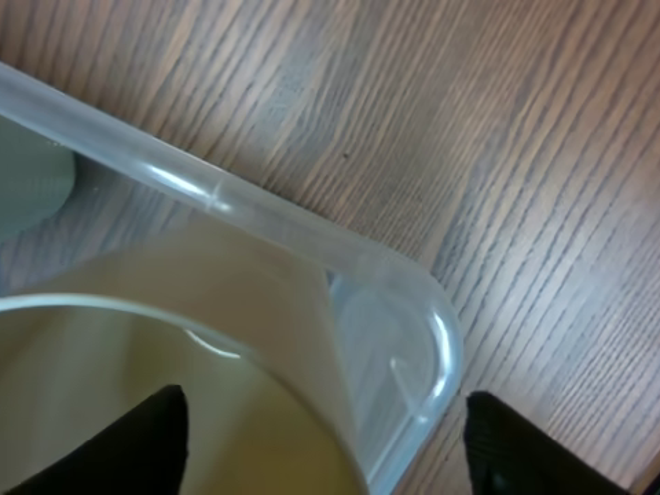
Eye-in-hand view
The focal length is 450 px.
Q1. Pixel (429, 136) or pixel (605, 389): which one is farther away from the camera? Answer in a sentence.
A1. Pixel (605, 389) is the farther one.

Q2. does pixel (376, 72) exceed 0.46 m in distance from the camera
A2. No

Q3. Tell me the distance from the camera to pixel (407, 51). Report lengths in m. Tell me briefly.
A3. About 0.217 m from the camera.

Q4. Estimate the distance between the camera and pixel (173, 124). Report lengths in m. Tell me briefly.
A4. Roughly 0.224 m from the viewpoint.

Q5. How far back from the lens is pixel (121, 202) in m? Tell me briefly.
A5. Around 0.230 m.

